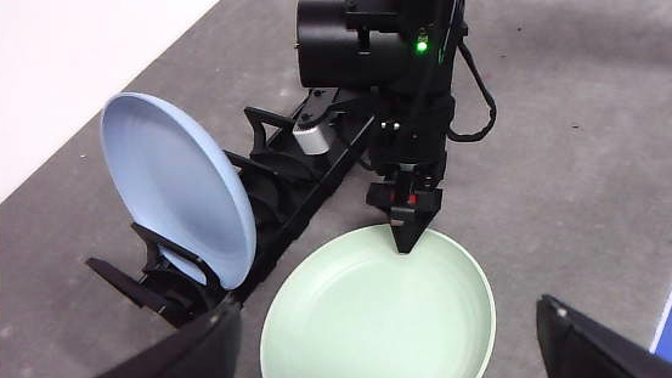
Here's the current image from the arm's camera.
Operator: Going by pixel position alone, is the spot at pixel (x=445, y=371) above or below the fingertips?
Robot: below
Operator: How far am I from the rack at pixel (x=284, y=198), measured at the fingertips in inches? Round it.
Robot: 17
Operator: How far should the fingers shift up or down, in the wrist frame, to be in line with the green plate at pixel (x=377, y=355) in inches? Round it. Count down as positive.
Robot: 8
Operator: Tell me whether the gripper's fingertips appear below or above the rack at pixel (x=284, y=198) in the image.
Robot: below
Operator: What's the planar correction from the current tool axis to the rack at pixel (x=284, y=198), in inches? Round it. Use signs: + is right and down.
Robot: [-4, 5]
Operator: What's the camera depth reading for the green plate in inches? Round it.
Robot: 18
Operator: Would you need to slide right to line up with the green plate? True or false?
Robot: false
